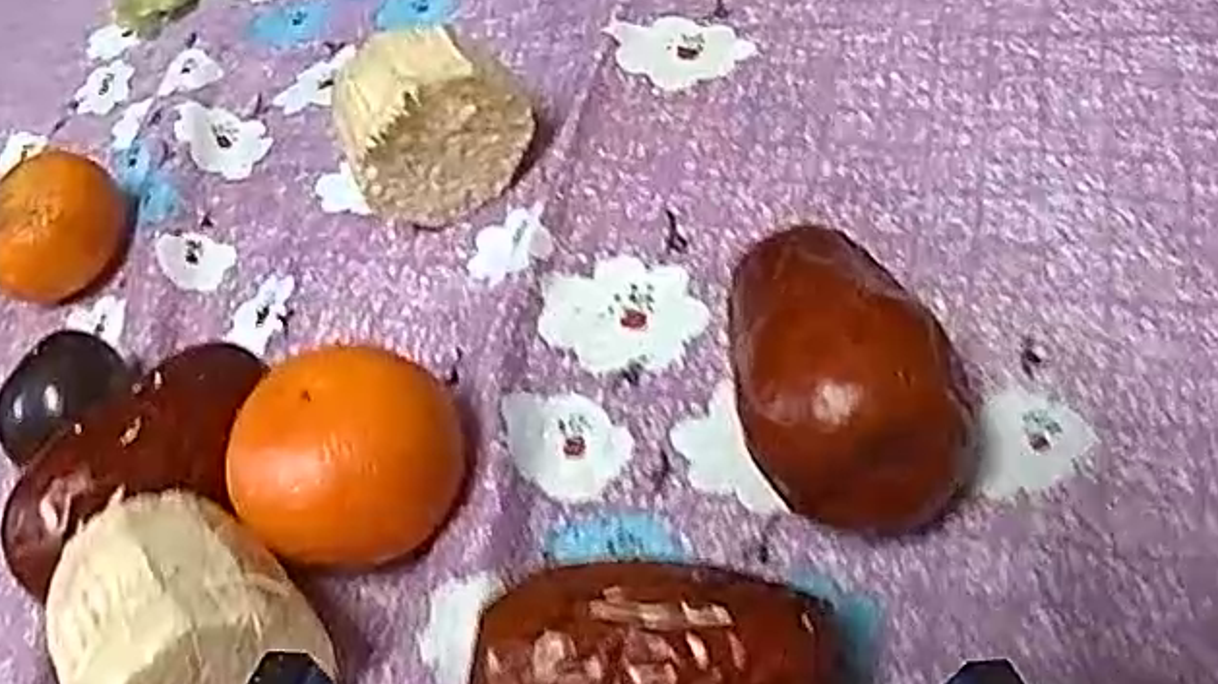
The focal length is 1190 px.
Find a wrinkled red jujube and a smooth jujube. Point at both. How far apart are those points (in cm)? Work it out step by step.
Wrinkled red jujube: pixel (653, 679), depth ≈ 12.7 cm
Smooth jujube: pixel (847, 380), depth ≈ 13.7 cm
Difference in the image plane ≈ 4.0 cm
Depth difference = 13.7 - 12.7 = 1.0 cm
Straight-line distance = sqrt(difference in the image plane^2 + depth difference^2) = sqrt(4.0^2 + 1.0^2) = 4.1 cm
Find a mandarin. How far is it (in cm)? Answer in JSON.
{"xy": [343, 454], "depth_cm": 15.6}
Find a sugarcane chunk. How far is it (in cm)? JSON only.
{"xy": [177, 626], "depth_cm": 13.5}
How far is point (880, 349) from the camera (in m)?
0.138
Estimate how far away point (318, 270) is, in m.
0.216
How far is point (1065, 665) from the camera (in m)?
0.131
